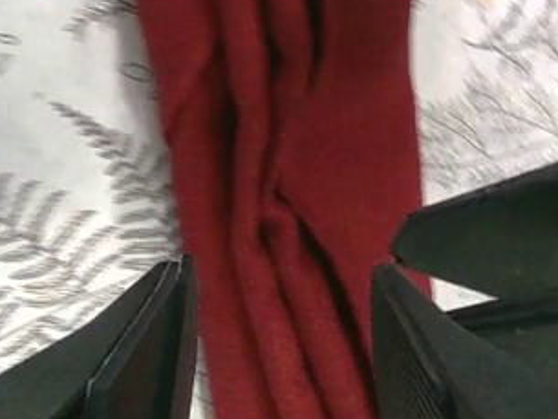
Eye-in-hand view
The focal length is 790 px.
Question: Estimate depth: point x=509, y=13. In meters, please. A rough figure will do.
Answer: Its depth is about 0.30m.

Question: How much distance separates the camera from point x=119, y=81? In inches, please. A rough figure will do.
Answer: About 8in from the camera.

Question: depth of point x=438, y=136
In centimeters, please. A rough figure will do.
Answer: It's 29cm away.

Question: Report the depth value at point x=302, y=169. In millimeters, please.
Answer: I'd estimate 212mm.

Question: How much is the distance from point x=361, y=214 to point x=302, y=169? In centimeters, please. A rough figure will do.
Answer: Straight line: 3cm.

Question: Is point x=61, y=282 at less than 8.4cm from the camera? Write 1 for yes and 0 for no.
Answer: 0

